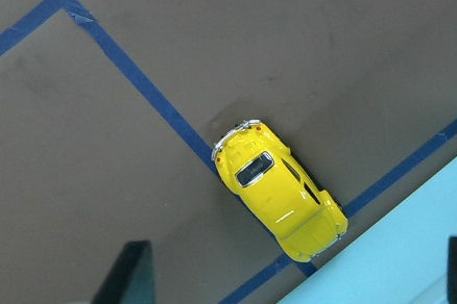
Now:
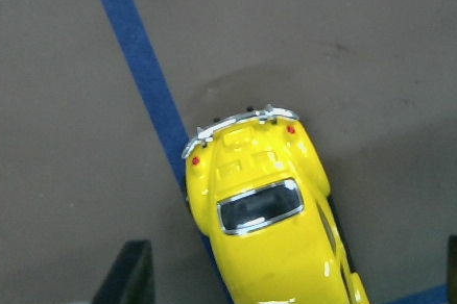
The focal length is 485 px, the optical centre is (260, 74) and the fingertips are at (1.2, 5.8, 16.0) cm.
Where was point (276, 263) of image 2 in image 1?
[270, 192]
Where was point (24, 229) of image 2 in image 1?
[146, 226]
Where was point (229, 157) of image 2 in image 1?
[233, 152]
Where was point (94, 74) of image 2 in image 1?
[155, 136]
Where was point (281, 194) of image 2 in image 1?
[263, 160]
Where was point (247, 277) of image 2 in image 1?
[259, 203]
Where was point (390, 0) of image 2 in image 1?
[286, 47]
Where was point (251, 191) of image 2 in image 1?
[248, 163]
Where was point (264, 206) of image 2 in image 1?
[257, 169]
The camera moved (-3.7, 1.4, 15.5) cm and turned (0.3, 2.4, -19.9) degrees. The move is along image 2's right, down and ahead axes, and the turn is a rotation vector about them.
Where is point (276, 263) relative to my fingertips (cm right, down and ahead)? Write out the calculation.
Same point in image 1: (270, 192)
Lens distortion: small
With the camera's turn undone = (270, 192) rotated by (-0.3, -2.4, 19.9) degrees = (209, 188)
Disparity in y = 188 - 263 = -75 px
Pixels from centre = 188 - 74 = 114 px
Depth = (focal length * move down - pixels from centre * move ahead) / disparity = (485 * 1.4 - 114 * 15.5) / (-75) = (679 - 1767) / (-75) = -1088 / (-75) = 14.5 cm
Right of the camera = (x - centre x) * depth / focal length = (276 - 260) * 14.5 / 485 = 0.5 cm
Down from the camera = (y - centre y) * depth / focal length = (263 - 74) * 14.5 / 485 = 5.7 cm
From the fingertips = (right, down, depth) - fingertips = (0.5, 5.7, 14.5) - (1.2, 5.8, 16.0) = (-0.7, -0.1, -1.5) cm
Would the fingertips close on that exact spot? yes
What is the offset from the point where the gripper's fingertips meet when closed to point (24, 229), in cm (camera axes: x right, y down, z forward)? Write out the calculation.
Same point in image 1: (146, 226)
Lens distortion: small
With the camera's turn undone = (146, 226) rotated by (-0.3, -2.4, 19.9) degrees = (78, 179)
Disparity in x = 78 - 24 = 54 px
Pixels from centre = 78 - 260 = -182 px
Depth = (focal length * move right - pixels from centre * move ahead) / disparity = (485 * (-3.7) - (-182) * 15.5) / 54 = (-1794.5 - (-2821)) / 54 = 1026.5 / 54 = 19.0 cm
Right of the camera = (x - centre x) * depth / focal length = (24 - 260) * 19.0 / 485 = -9.2 cm
Down from the camera = (y - centre y) * depth / focal length = (229 - 74) * 19.0 / 485 = 6.1 cm
From the fingertips = (right, down, depth) - fingertips = (-9.2, 6.1, 19.0) - (1.2, 5.8, 16.0) = (-10.4, 0.3, 3.0) cm
Would the fingertips close on that exact spot? no
